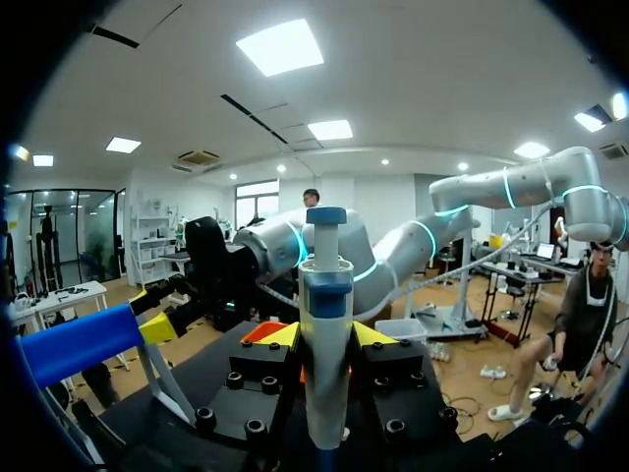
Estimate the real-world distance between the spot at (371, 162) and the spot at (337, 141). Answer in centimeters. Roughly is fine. 116 centimeters
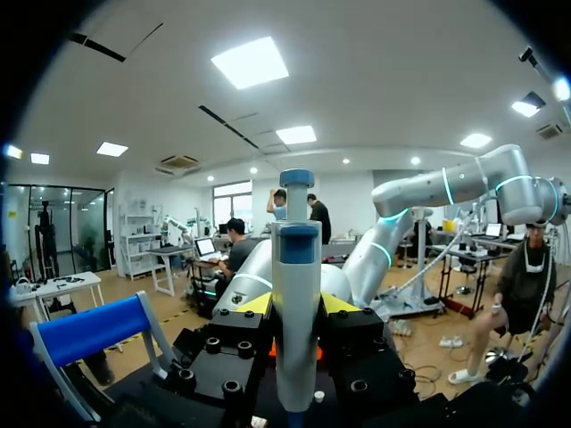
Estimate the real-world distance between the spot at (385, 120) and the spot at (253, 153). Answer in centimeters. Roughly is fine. 274 centimeters
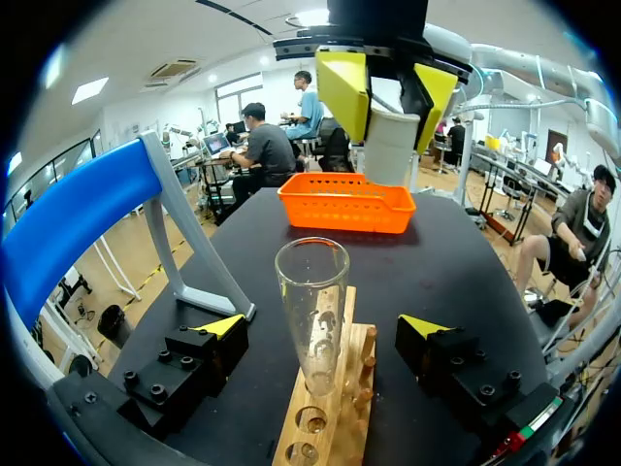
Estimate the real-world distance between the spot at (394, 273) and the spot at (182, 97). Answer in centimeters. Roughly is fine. 619 centimeters
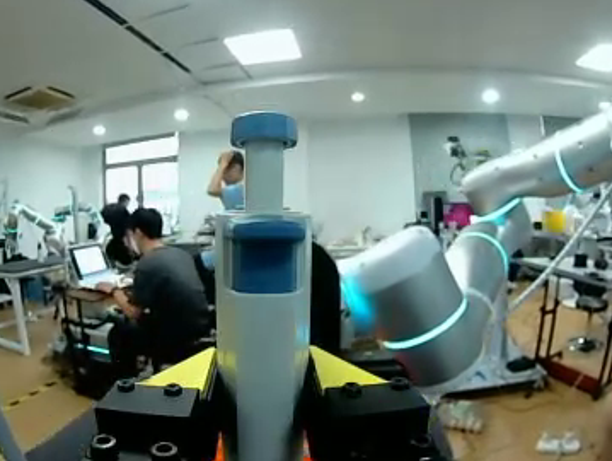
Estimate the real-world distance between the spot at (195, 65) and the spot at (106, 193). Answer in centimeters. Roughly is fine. 358 centimeters
